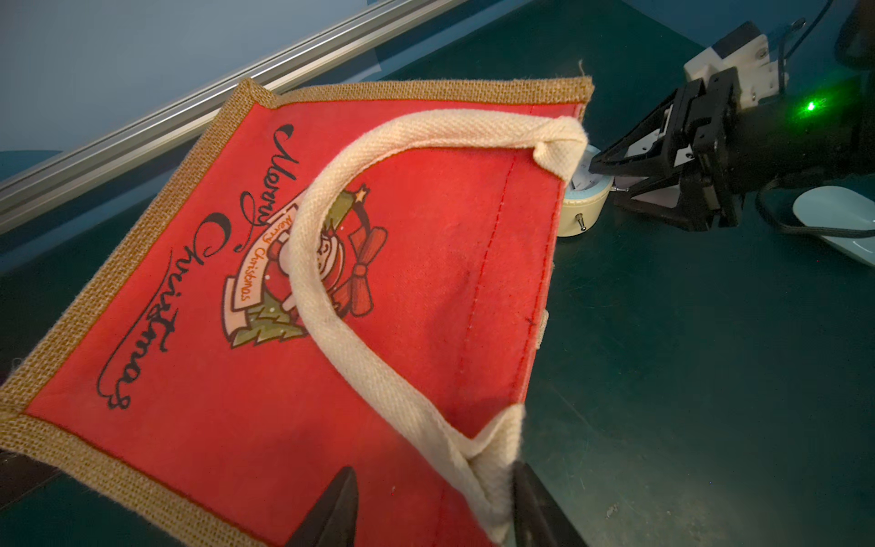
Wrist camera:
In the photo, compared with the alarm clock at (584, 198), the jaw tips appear lower.
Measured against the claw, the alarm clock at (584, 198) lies right.
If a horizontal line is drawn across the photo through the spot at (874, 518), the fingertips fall above it.
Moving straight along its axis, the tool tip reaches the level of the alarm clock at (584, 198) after 9.2 inches.
